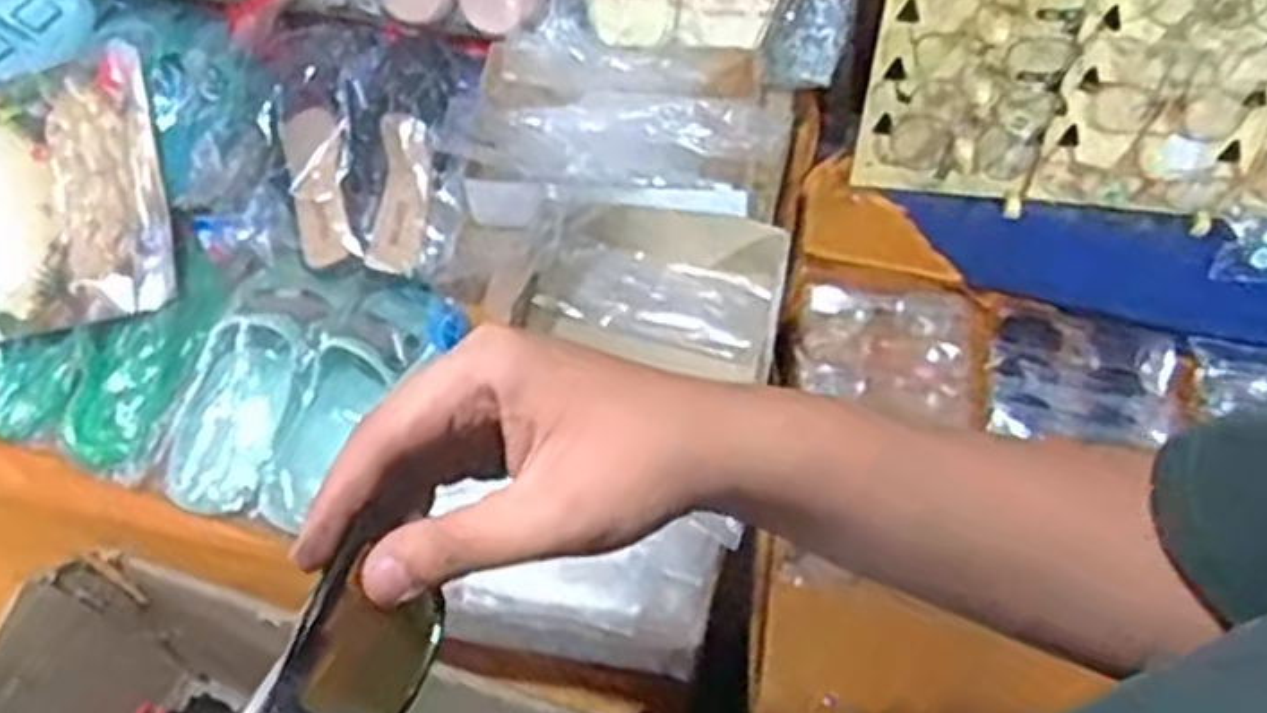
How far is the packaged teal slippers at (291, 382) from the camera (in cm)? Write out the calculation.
Edge pixels: (389, 282), (193, 513)
Actual size ≈ 24.3 cm
Size in pixels = sqrt((389 - 193)^2 + (513 - 282)^2) = 303 px
Focal length ≈ 1190 px
Depth = focal length * actual size / size in pixels = 1190 * 24.3 / 303 = 95.4 cm
